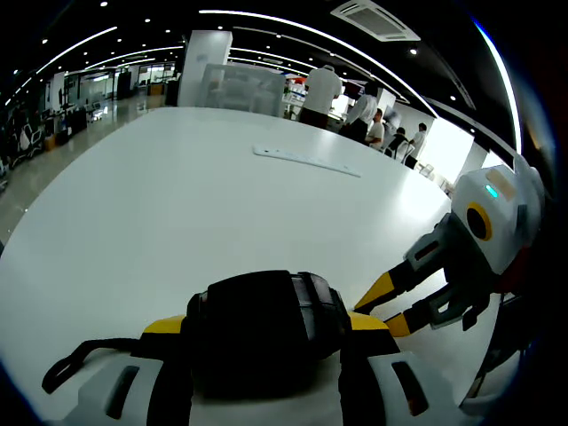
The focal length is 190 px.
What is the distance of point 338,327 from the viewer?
7.1 cm

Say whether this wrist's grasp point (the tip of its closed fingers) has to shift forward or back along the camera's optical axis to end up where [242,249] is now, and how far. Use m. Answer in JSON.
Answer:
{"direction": "forward", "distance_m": 0.069}

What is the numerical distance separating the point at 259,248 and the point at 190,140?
1.075 feet

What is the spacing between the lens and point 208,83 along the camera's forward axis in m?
0.850

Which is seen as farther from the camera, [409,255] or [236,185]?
[236,185]

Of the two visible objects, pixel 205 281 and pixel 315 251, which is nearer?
pixel 205 281

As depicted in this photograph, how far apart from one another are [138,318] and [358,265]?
0.232 metres

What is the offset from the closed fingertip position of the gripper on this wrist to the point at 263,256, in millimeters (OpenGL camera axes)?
(-15, 28, -69)

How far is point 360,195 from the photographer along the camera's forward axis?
0.347 meters

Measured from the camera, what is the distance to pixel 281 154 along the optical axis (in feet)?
1.298

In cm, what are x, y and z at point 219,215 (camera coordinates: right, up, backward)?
(-6.5, 1.2, -21.3)

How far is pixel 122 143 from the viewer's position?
1.021 feet

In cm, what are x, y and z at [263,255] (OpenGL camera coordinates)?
(-1.2, -3.0, -18.6)

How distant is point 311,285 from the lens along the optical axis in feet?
0.262

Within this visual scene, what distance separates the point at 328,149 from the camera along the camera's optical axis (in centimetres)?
53.5

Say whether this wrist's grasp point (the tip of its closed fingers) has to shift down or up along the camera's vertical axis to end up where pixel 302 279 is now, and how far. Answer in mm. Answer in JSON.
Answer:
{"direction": "up", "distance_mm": 34}

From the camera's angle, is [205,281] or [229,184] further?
[229,184]

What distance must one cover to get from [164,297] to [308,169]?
34.3 centimetres

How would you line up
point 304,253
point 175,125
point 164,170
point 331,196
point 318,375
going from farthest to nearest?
point 175,125 → point 331,196 → point 164,170 → point 304,253 → point 318,375

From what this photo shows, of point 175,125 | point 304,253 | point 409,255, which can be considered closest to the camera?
point 409,255

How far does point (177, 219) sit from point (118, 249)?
78mm

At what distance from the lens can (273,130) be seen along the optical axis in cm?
55.6

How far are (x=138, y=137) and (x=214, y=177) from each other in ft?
0.998

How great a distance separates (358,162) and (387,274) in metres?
0.471

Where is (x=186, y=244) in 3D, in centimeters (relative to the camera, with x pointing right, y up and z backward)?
(-8.8, -1.9, -17.2)

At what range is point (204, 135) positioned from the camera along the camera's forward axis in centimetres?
40.5

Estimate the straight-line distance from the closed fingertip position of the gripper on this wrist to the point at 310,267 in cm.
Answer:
8.0
